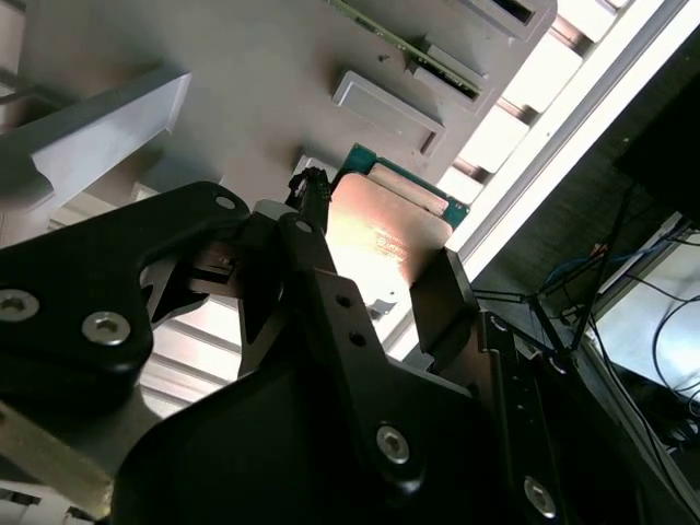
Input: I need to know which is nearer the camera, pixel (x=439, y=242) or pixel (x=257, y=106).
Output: pixel (x=439, y=242)
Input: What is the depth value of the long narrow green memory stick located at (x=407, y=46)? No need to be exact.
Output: 0.19 meters
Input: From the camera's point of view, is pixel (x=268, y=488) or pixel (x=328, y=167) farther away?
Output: pixel (x=328, y=167)
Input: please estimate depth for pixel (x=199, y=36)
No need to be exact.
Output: 0.21 meters
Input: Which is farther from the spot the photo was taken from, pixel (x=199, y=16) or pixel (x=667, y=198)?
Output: pixel (x=667, y=198)
